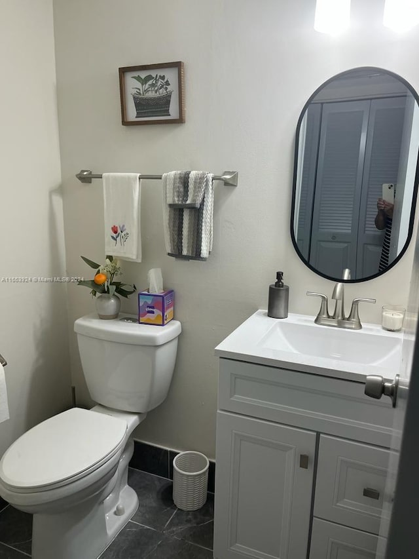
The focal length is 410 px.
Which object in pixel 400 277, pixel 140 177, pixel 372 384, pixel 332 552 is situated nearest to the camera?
pixel 372 384

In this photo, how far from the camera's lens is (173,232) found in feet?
5.30

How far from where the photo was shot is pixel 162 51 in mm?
1641

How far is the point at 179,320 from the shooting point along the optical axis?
1.80 meters

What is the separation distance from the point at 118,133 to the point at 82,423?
1200 mm

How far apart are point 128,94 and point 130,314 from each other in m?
0.95

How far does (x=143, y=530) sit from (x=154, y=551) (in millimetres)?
117

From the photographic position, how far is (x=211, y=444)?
1.85 m

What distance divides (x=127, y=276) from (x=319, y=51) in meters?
1.18

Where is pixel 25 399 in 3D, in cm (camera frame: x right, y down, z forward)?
(-82, 53, 182)

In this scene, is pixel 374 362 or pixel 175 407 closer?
pixel 374 362

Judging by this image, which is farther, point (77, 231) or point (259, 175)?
point (77, 231)

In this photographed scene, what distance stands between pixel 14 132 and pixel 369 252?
146 centimetres

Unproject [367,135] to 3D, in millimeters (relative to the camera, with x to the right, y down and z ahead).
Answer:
(541, -493, 1400)

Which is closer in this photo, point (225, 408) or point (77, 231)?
point (225, 408)

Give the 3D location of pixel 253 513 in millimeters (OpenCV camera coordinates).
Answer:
(139, 749, 1311)

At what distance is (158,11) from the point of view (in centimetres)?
161

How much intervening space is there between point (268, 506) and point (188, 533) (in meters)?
0.54

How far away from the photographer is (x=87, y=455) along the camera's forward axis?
1.36m

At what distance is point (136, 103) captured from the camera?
1.70m

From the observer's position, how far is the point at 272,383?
1.21 meters

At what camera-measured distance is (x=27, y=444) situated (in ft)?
4.62

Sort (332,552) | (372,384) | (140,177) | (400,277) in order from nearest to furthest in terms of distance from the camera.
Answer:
(372,384) < (332,552) < (400,277) < (140,177)
